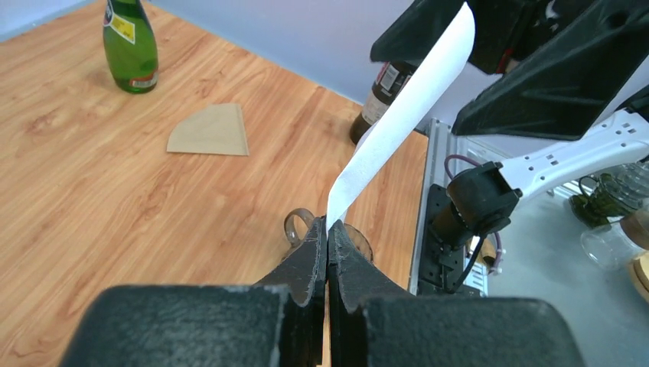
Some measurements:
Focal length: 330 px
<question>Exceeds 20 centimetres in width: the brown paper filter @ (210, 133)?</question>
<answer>no</answer>
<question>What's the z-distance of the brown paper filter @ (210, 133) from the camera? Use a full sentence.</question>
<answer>The range from the camera to the brown paper filter @ (210, 133) is 52.0 centimetres.</answer>
